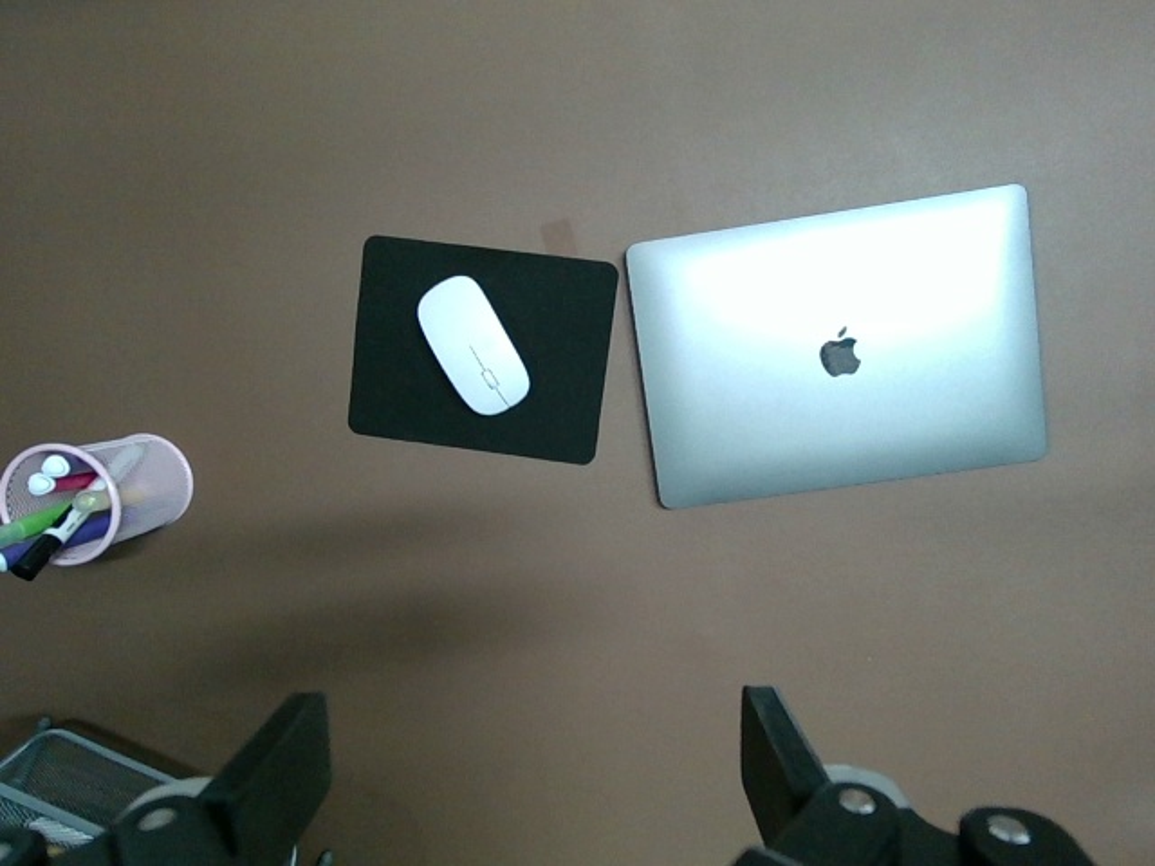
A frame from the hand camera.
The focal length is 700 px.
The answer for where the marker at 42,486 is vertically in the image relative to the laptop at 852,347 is down.
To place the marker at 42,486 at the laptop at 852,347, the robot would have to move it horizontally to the right in the image.
